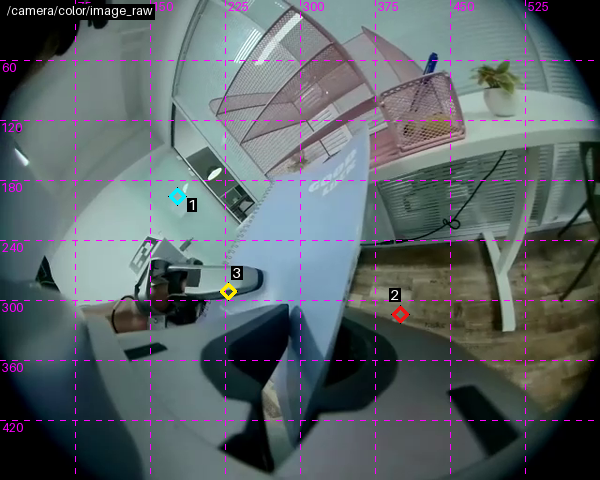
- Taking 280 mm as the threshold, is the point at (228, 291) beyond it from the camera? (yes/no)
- no
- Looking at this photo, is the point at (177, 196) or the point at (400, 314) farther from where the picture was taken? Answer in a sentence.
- The point at (177, 196) is further away.
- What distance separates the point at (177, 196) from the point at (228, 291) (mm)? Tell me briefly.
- Just about 2252 mm.
